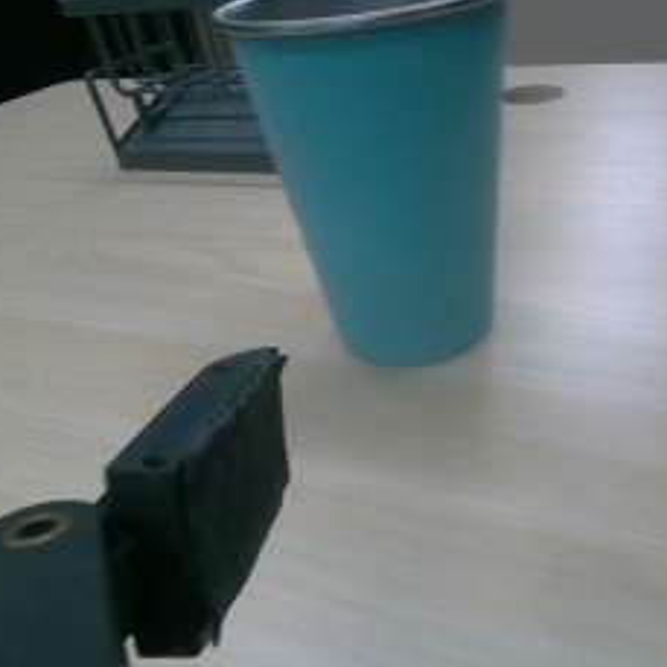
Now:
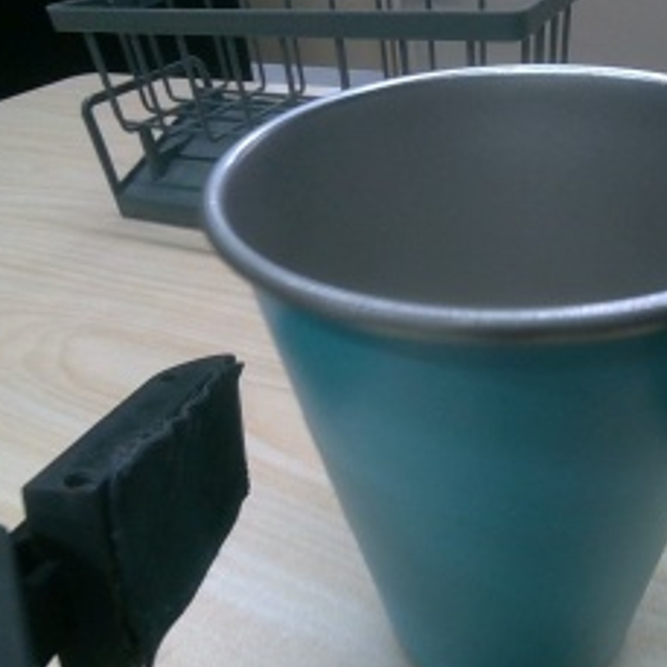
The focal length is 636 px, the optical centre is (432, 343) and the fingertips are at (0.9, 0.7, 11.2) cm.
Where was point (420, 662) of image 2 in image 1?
[357, 348]
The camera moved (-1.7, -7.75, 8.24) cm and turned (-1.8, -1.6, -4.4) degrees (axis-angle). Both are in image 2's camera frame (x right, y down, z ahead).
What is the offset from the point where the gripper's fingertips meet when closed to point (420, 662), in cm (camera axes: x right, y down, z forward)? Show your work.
Match in image 1: (357, 348)
Lens distortion: small
With the camera's turn undone = (357, 348) rotated by (1.8, 1.6, 4.4) degrees = (376, 323)
Parallax in y = 323 − 662 = -339 px
Pixels from centre = 323 − 343 = -20 px
Depth = (focal length × move down − pixels from centre × move ahead) ÷ parallax = (636 × (-7.75) − (-20) × 8.24) ÷ (-339) = (-4929 − (-164.8)) ÷ (-339) = -4764.2 ÷ (-339) = 14.1 cm
Right of the camera = (x − centre x) × depth ÷ focal length = (420 − 432) × 14.1 ÷ 636 = -0.3 cm
Down from the camera = (y − centre y) × depth ÷ focal length = (662 − 343) × 14.1 ÷ 636 = 7.1 cm
Offset = (right, down, depth) − fingertips = (-0.3, 7.1, 14.1) − (0.9, 0.7, 11.2) = (-1.2, 6.4, 2.9) cm
Is that point where the fingertips would close? no
